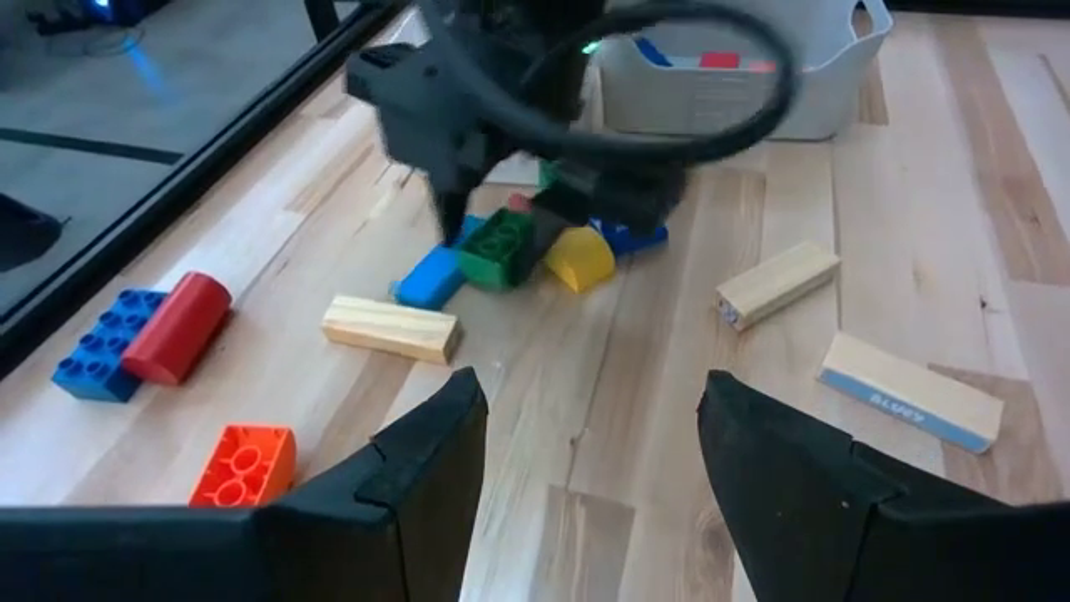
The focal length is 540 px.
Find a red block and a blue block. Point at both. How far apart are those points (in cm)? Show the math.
Red block: at (161, 357), depth ≈ 28.5 cm
Blue block: at (91, 375), depth ≈ 28.0 cm
Offset in the image plane ≈ 3.5 cm
Depth offset = 28.5 − 28.0 = 0.5 cm
Distance = √(offset in the image plane² + depth offset²) = √(3.5² + 0.5²) = 3.5 cm
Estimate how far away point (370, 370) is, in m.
0.298
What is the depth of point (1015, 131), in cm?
40.1
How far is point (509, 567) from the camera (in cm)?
22.9
